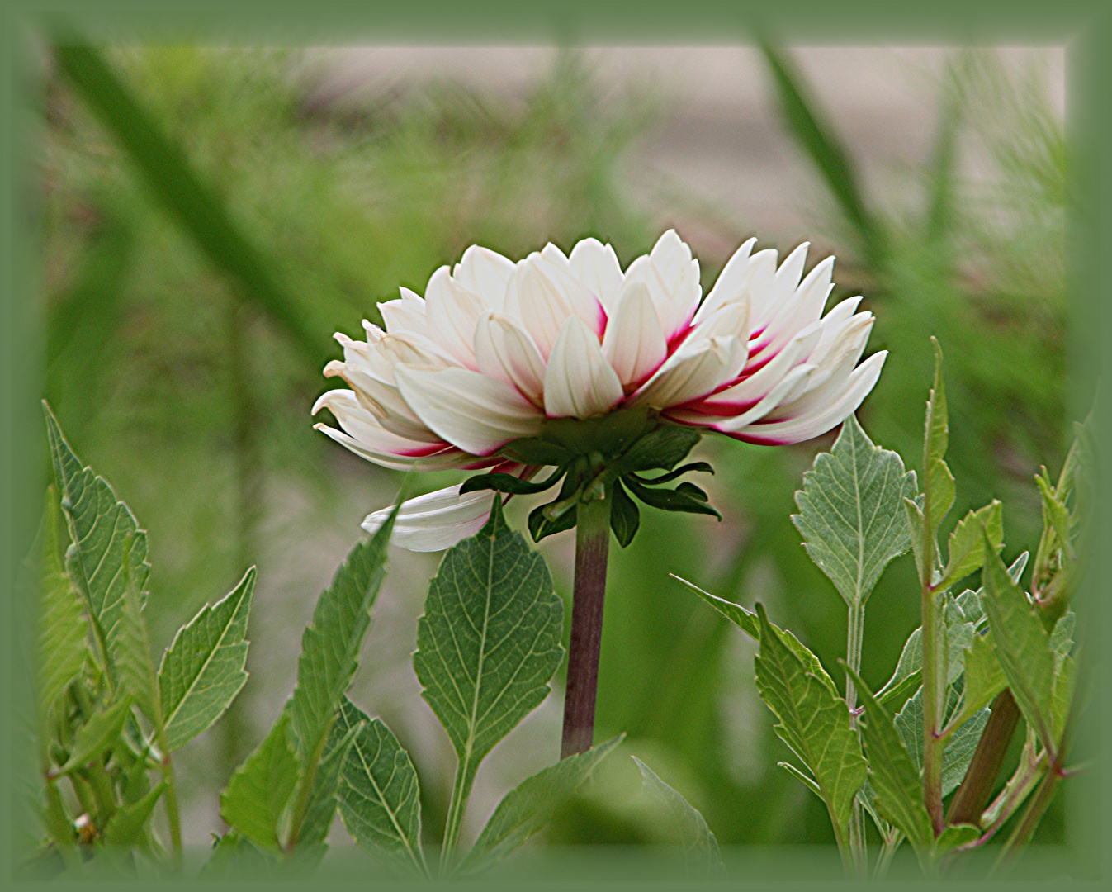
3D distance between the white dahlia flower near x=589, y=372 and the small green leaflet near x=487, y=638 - 5.1 cm.
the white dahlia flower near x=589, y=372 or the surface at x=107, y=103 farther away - The surface at x=107, y=103.
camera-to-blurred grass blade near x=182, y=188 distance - 49.2 cm.
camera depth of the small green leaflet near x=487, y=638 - 26.8 cm.
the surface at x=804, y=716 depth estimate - 25.8 cm.
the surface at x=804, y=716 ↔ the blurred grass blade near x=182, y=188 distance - 31.1 cm.
